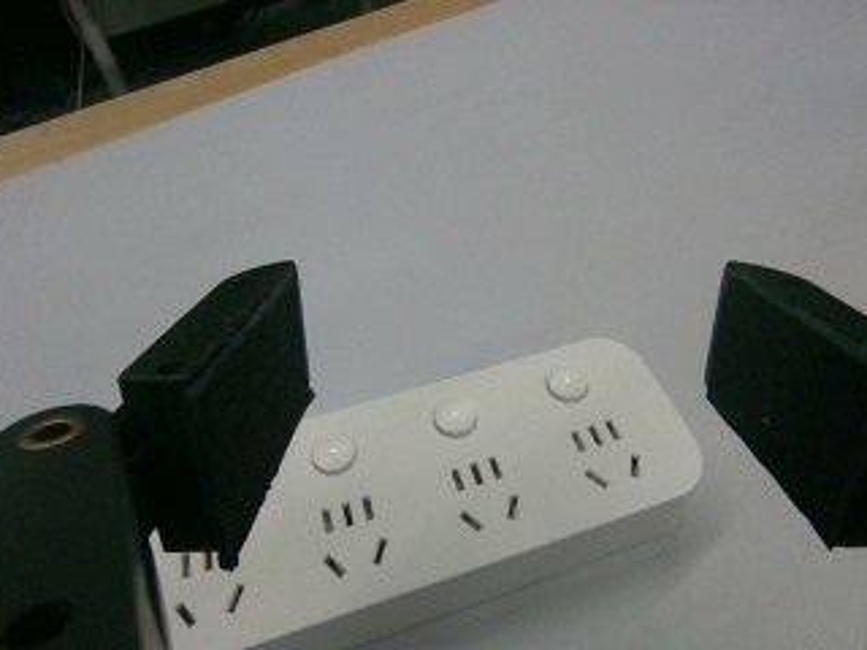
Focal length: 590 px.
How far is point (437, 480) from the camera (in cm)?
18.9
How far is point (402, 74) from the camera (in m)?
0.433
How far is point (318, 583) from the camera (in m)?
0.169
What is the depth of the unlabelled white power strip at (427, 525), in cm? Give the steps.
Physical size ≈ 7.3 cm
Opposite edges: (387, 397), (455, 612)
Apparent size = √((455 - 387)² + (612 - 397)²) = 225 px
Distance from the camera = focal length × physical size / apparent size = 590 × 7.3 / 225 = 19.1 cm
